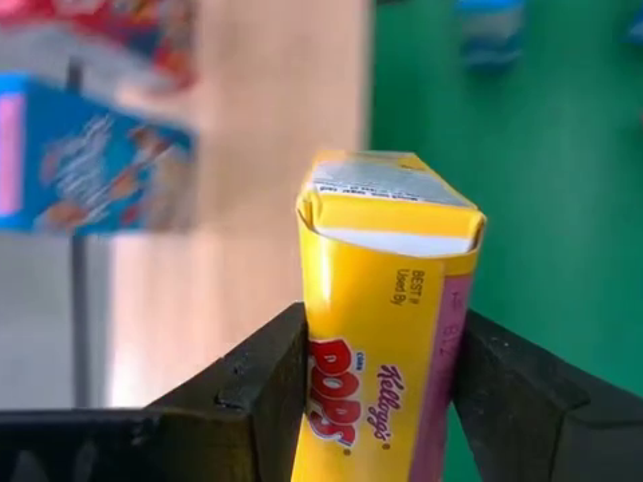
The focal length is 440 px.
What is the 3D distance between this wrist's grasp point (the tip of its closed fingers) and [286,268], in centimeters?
18.4

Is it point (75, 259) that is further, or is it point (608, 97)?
point (75, 259)

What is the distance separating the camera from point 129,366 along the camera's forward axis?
1.089ft

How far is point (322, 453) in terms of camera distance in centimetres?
9.5

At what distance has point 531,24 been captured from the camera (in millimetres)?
368

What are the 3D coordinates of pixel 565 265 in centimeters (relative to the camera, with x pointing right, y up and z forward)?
(20.7, -2.1, 35.9)

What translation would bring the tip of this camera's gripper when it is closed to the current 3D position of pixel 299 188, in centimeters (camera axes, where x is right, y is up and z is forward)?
(-2.8, 5.5, 17.7)

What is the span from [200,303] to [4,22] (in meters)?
0.191

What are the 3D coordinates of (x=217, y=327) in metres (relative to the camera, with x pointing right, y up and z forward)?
(-0.072, -0.061, 0.307)

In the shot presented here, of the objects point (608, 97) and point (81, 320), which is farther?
point (81, 320)

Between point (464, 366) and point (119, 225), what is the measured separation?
0.222 metres

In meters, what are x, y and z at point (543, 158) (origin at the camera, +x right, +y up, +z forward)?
(0.191, 0.071, 0.365)

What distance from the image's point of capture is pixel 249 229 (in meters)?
0.299

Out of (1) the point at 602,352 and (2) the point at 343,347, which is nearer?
(2) the point at 343,347

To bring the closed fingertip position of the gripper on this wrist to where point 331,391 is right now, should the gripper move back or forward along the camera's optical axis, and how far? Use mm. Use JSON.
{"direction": "back", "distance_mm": 19}

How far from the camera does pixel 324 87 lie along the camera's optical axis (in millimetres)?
280

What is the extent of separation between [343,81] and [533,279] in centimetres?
23.5

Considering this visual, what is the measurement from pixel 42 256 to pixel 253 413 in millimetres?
1881

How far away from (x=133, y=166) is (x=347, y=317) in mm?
218

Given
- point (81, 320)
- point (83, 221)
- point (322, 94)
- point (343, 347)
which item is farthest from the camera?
point (81, 320)

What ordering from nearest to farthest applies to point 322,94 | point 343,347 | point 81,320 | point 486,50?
1. point 343,347
2. point 322,94
3. point 486,50
4. point 81,320

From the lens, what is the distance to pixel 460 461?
0.388m

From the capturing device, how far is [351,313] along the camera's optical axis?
8.3cm

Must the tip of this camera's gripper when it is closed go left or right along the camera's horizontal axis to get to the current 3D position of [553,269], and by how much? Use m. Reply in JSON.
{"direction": "right", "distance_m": 0.184}

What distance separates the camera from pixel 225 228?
0.305 m

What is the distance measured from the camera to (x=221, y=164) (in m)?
0.306

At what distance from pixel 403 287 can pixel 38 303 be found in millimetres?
1906
